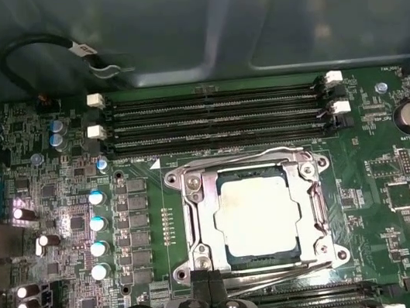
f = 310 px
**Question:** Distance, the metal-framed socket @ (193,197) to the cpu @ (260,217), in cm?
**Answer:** About 3.9 centimetres apart.

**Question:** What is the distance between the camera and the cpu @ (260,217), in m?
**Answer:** Roughly 0.177 metres.

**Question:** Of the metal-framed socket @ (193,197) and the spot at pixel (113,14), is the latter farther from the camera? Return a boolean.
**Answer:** False

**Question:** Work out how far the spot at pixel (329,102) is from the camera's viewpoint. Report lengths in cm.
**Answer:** Estimated at 19.5 centimetres.

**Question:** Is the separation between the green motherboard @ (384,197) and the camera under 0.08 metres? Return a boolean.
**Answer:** False

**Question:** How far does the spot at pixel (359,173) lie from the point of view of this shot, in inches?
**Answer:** Close to 7.7 inches.

